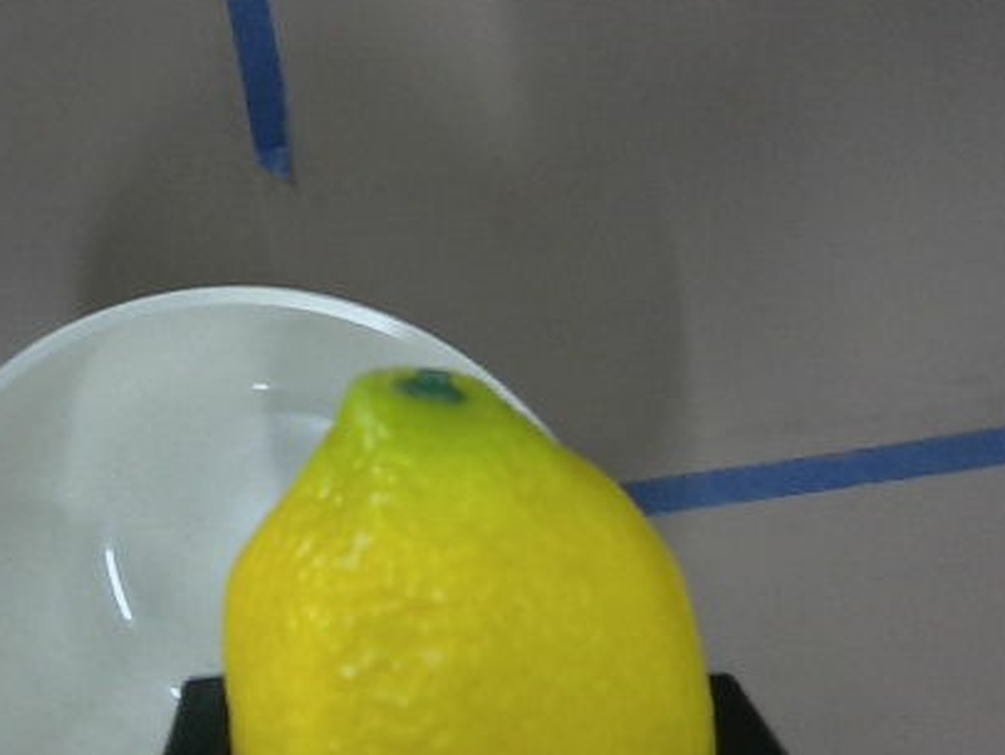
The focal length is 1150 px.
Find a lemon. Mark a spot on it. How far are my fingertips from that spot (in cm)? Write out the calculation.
Where the fingertips would meet: at (458, 733), depth ≈ 16.0 cm
Lemon: at (471, 689), depth ≈ 12.5 cm
Ahead = object depth - fingertip depth = 12.5 - 16.0 = -3.5 cm
Right of the fingertips ≈ -0.1 cm
Down from the fingertips ≈ -1.7 cm
Straight-line distance = √(ahead² + right² + down²) = √((-3.5)² + (-0.1)² + (-1.7)²) = 3.9 cm
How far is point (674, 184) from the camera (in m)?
0.28
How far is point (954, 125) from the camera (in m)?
0.28
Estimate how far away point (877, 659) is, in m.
0.31
